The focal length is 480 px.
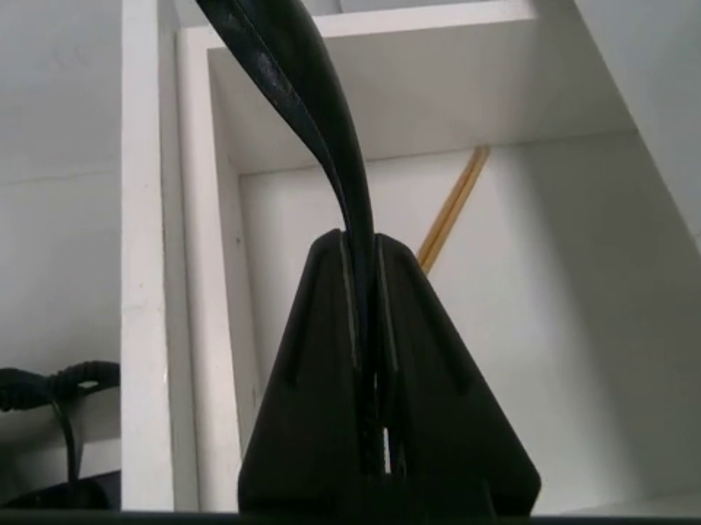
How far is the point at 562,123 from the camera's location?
1.341 ft

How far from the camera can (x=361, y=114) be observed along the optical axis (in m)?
0.348

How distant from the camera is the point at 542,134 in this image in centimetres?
42.3

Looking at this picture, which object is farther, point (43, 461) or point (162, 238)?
point (43, 461)

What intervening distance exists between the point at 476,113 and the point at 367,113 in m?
0.092

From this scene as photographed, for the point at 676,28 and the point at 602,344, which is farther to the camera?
the point at 602,344

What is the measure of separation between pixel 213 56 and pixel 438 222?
8.76 inches

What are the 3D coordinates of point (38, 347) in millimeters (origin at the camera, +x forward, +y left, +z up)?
(720, 490, -134)

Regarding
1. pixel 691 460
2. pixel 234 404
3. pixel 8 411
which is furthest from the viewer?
pixel 8 411

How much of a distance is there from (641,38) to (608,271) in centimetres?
24.6

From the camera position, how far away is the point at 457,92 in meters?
0.354

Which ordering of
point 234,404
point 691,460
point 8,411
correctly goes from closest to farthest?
point 234,404, point 691,460, point 8,411

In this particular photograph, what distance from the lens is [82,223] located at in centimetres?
79.9

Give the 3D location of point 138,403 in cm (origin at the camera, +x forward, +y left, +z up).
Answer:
(17.5, 8.0, -5.3)

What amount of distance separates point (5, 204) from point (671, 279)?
970 mm

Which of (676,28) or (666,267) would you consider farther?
(666,267)

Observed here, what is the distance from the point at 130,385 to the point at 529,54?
0.317m

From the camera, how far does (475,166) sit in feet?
1.424

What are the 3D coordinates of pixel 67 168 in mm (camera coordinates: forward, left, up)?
(837, 514, 171)

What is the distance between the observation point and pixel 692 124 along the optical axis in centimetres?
19.7

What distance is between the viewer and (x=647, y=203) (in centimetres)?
44.1

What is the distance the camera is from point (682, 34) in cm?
19.6

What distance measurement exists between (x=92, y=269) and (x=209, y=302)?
65.1 cm
